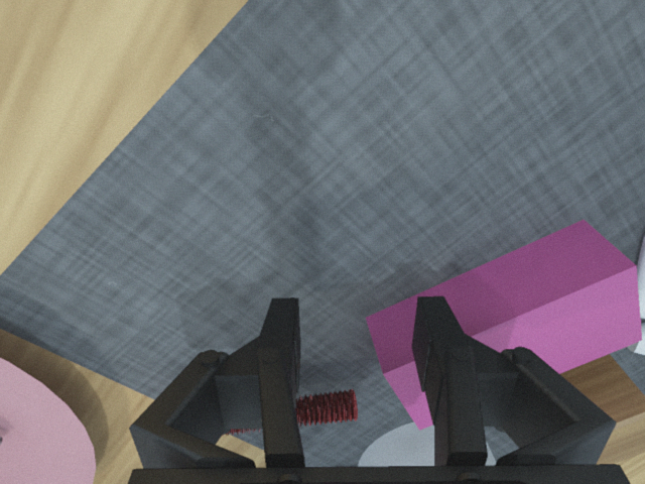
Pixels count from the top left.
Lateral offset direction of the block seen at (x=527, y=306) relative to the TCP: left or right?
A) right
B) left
A

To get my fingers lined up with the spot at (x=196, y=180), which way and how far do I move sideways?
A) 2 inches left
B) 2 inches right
A

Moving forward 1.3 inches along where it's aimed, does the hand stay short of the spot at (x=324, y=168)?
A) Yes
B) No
B

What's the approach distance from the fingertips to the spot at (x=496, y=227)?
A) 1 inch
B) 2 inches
A

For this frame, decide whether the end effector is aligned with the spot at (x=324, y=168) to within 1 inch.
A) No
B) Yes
A

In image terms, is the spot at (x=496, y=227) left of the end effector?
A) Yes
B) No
B

